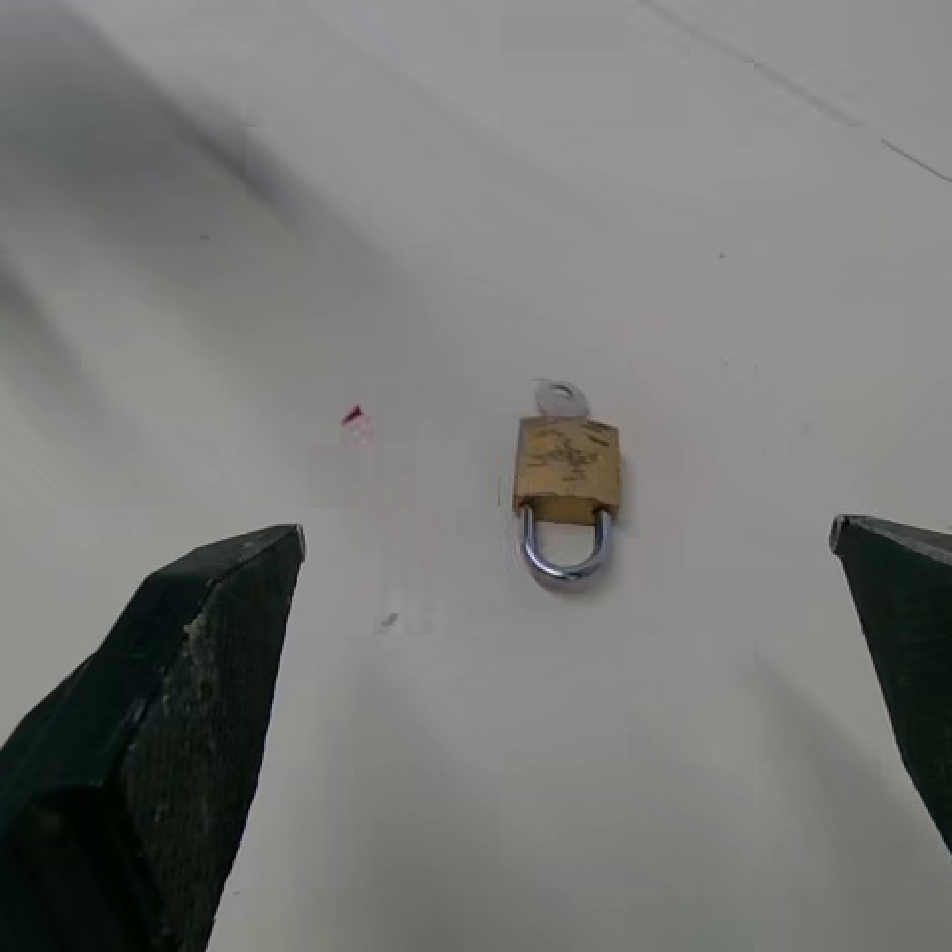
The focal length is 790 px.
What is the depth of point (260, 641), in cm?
8.6
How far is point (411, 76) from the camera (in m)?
0.288
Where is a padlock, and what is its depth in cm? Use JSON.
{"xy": [568, 457], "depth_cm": 17.5}
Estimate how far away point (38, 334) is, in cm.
20.6
